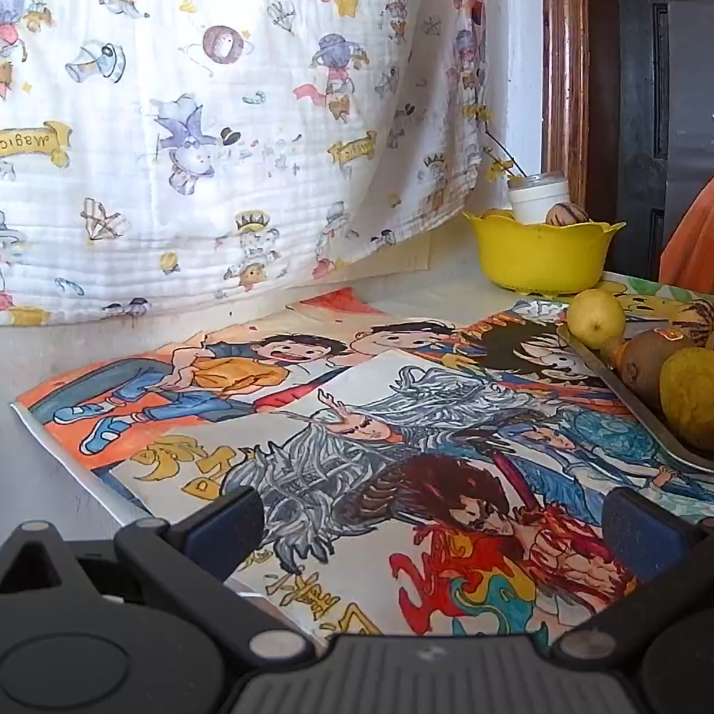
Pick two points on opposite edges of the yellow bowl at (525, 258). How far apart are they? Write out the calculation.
Actual span ≈ 16.9 cm
Edge pixels: (478, 247), (604, 261)
Span in pixels = √((604 - 478)² + (261 - 247)²) = 127 px
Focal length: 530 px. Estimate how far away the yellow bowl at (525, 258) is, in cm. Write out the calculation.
Distance = focal length × actual span / span in pixels = 530 × 16.9 / 127 = 70.5 cm
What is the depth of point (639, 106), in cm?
88.9
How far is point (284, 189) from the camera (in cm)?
42.4
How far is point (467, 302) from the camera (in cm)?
63.5
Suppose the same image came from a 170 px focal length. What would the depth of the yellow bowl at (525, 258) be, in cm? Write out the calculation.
Distance = focal length × actual span / span in pixels = 170 × 16.9 / 127 = 22.6 cm
